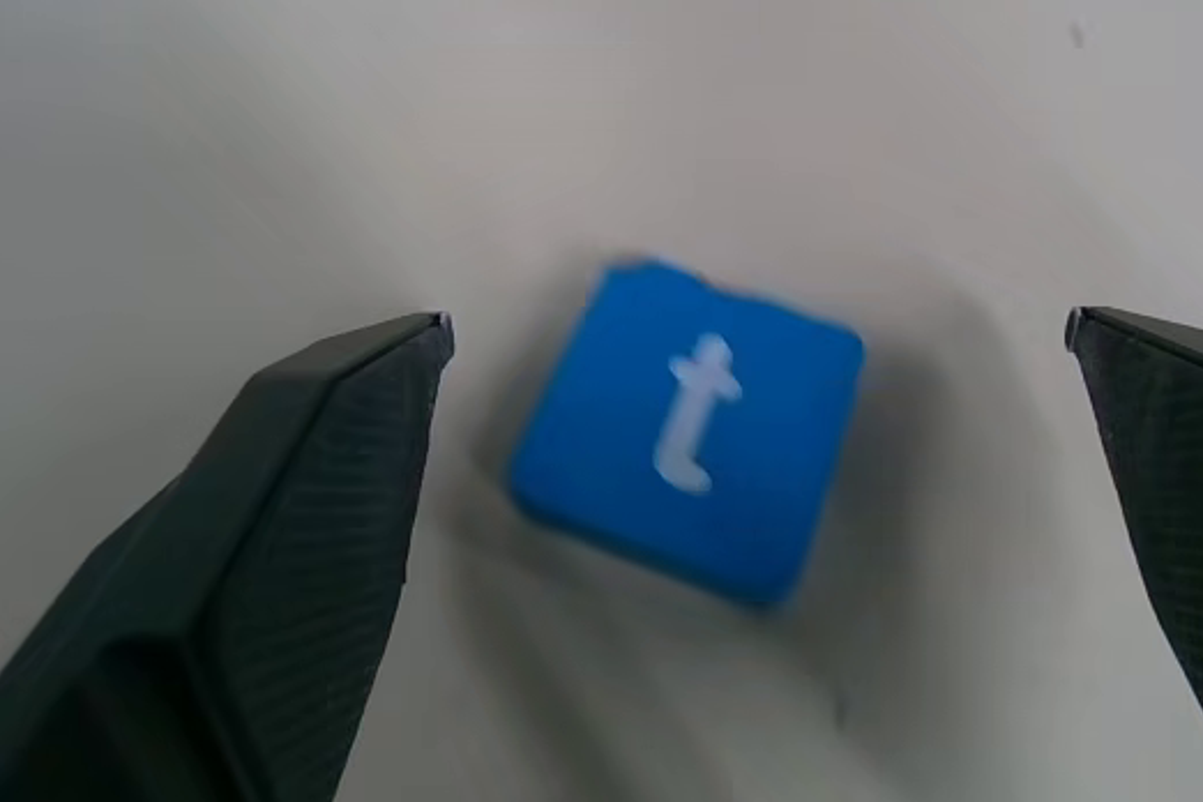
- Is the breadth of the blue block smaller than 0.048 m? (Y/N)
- Y
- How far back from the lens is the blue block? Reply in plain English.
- I'd say 0.098 m.
